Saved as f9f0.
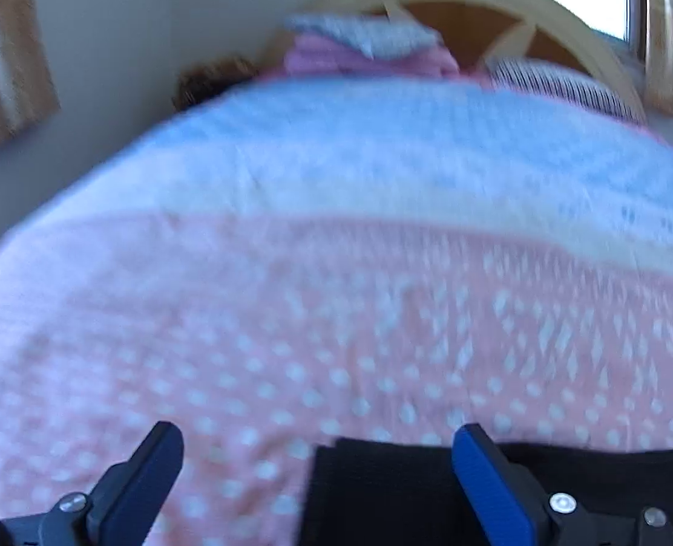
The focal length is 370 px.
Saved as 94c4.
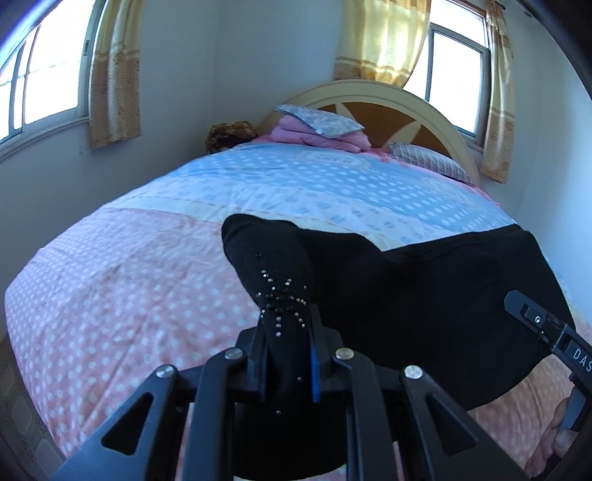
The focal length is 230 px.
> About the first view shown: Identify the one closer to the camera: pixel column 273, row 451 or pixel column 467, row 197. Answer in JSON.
{"answer": "pixel column 273, row 451"}
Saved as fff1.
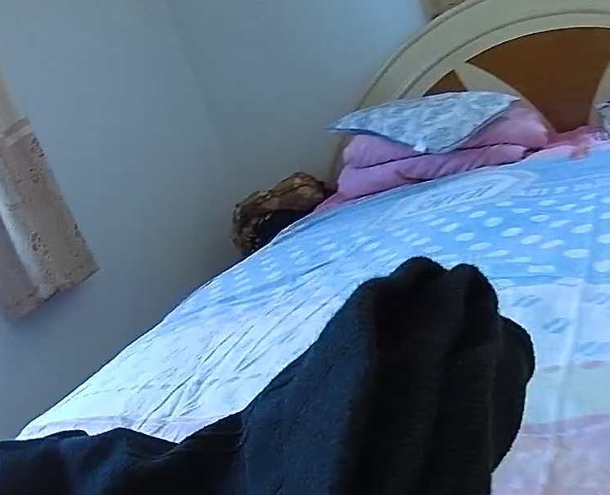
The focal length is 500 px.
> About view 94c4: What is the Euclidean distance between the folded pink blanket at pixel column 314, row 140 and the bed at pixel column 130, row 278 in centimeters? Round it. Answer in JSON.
{"answer_cm": 119}
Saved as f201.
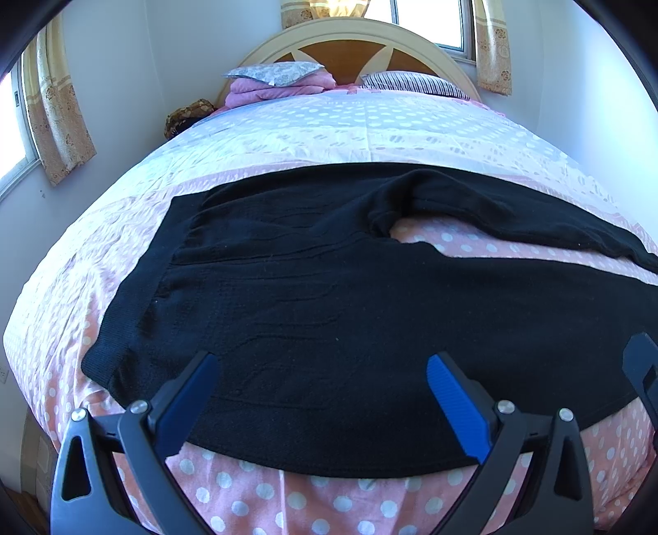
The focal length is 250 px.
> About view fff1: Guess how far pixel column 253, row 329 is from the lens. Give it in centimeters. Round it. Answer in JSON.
{"answer_cm": 64}
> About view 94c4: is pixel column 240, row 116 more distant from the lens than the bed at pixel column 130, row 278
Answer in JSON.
{"answer": true}
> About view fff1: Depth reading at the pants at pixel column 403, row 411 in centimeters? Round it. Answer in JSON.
{"answer_cm": 10}
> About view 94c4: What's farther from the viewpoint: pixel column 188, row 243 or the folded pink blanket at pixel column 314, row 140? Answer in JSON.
{"answer": "folded pink blanket at pixel column 314, row 140"}
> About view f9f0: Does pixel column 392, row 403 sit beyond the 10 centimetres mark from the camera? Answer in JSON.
{"answer": true}
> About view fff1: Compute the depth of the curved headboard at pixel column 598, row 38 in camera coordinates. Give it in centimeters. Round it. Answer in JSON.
{"answer_cm": 132}
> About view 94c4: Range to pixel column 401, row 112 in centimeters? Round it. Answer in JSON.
{"answer_cm": 128}
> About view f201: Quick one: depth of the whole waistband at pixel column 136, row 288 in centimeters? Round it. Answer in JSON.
{"answer_cm": 19}
